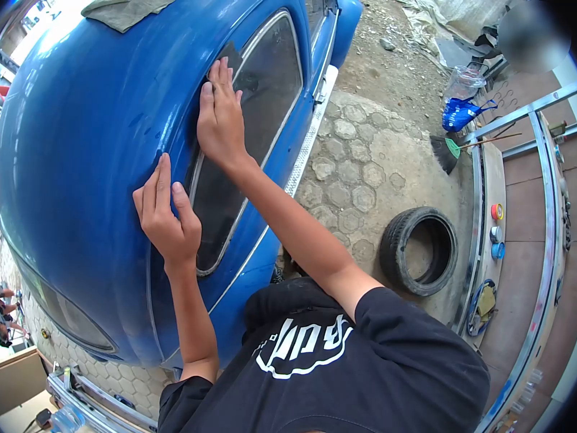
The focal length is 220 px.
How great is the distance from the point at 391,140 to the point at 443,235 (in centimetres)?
84.1

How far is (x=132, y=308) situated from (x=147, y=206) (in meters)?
0.250

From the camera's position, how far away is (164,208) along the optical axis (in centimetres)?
23.3

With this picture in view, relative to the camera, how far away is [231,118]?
266 mm

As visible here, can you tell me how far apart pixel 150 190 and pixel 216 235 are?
295 millimetres

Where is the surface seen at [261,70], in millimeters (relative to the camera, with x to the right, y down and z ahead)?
(-50, -301, 381)

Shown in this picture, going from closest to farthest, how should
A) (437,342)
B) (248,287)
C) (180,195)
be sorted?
(437,342) → (180,195) → (248,287)

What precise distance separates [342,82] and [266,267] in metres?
1.722

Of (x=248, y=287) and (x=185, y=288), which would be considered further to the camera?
(x=248, y=287)

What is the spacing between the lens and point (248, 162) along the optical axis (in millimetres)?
299

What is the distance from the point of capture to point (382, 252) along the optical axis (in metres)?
1.420

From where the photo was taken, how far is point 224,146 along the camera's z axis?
0.270 meters

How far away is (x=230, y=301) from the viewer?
2.227 ft

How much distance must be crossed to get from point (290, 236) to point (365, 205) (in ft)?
4.338

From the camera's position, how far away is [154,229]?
232mm

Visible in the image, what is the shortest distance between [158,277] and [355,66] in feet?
7.359

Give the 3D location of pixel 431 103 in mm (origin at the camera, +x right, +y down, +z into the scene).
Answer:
(1530, -1204, 1750)

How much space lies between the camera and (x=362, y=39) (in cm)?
175.6

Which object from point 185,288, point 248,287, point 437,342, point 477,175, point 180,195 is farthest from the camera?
point 477,175

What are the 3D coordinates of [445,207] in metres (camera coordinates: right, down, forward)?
(1.354, -0.089, 1.552)

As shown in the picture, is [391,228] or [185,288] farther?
[391,228]

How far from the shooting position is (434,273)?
4.683ft

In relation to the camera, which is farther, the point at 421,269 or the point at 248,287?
the point at 421,269
